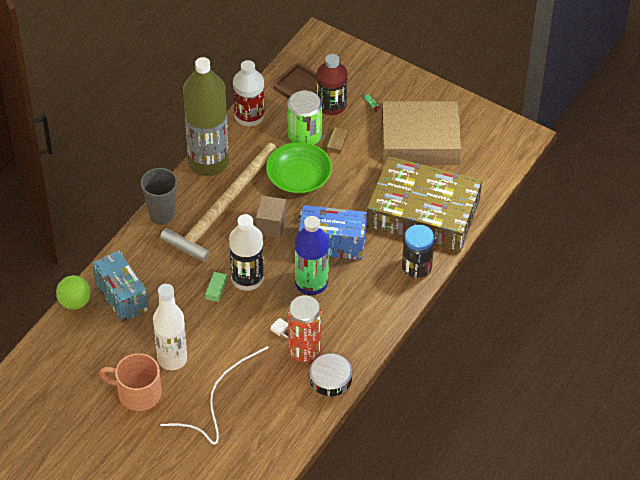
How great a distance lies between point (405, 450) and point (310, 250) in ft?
3.366

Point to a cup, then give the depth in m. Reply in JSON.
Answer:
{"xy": [160, 194], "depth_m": 4.149}

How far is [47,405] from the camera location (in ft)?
12.690

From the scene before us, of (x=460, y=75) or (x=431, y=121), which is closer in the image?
(x=431, y=121)

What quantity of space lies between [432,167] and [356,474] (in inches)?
37.14

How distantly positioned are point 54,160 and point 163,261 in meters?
1.348

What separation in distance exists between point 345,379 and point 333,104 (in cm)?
72.2

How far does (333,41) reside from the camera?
447.2cm

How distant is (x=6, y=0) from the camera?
439.0 cm

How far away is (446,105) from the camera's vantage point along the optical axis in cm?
428.1

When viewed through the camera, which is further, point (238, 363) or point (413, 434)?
point (413, 434)

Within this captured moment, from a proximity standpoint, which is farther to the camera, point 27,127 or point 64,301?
point 27,127

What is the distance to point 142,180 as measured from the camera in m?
4.076

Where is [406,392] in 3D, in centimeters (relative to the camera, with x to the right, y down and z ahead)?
(21.6, 38.1, 489.5)

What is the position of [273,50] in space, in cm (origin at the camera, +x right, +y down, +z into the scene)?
(-13.3, -54.1, 560.1)

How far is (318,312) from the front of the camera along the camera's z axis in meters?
3.827

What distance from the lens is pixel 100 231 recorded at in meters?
5.199

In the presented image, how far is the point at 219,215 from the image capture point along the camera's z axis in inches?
163.39
